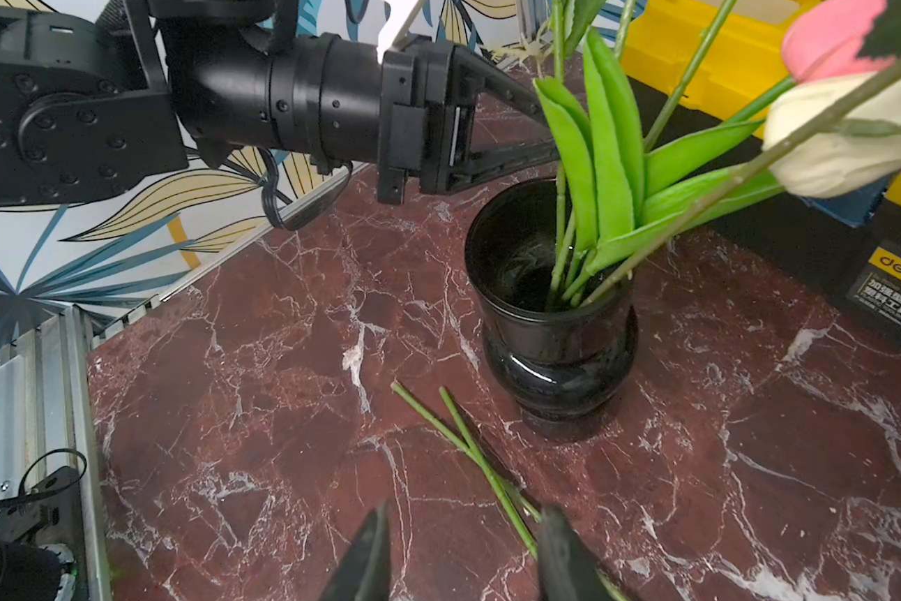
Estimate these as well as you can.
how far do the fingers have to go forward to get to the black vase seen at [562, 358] 0.150 m.
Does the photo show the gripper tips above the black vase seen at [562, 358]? No.
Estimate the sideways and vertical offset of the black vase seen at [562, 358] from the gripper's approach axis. Right 0.055 m; down 0.075 m.
